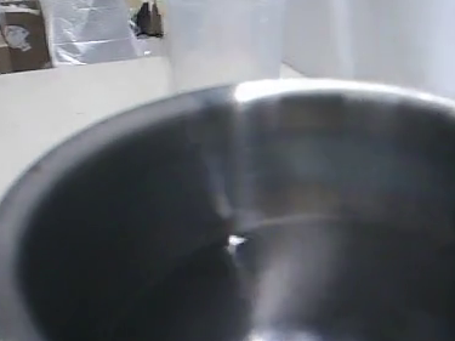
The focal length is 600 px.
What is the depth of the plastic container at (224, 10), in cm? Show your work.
Physical span ≈ 7.0 cm
Endpoints: (164, 10), (284, 10)
Span in the image = 284 - 164 = 120 px
Depth = focal length · physical span / span in the image = 600 · 7.0 / 120 = 35.0 cm
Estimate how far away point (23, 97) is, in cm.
55.0
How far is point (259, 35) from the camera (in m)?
0.350
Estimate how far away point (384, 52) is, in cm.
52.9
